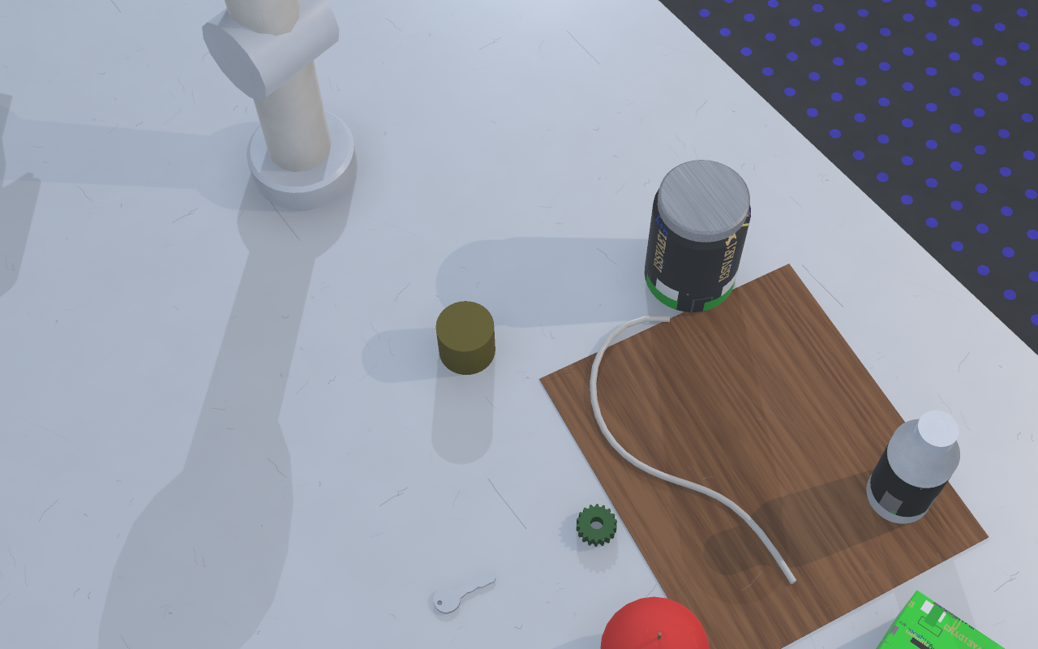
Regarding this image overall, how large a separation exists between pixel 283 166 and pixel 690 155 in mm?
384

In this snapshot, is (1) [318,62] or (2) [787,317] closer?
(2) [787,317]

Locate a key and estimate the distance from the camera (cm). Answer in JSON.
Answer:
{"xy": [455, 595], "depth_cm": 104.9}

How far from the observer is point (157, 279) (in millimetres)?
1203

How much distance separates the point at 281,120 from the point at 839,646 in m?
0.637

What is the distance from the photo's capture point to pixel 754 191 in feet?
4.081

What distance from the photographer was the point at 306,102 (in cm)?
114.6

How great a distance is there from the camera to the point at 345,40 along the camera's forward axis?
1343mm

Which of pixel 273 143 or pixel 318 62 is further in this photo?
pixel 318 62

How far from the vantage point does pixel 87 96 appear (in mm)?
1311

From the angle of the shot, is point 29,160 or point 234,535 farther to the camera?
point 29,160

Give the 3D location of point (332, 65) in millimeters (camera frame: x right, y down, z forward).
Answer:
(-186, -259, 1327)

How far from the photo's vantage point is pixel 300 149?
1.192 meters

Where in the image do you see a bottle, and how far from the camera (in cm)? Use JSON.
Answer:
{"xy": [915, 467], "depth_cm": 99.9}

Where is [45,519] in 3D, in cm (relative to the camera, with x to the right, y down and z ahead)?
(-38.9, 16.0, 108.8)

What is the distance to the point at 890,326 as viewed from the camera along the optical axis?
117.0 centimetres

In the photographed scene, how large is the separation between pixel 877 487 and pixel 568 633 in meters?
0.272

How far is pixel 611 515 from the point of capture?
3.519 ft

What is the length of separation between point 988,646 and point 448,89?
711 mm
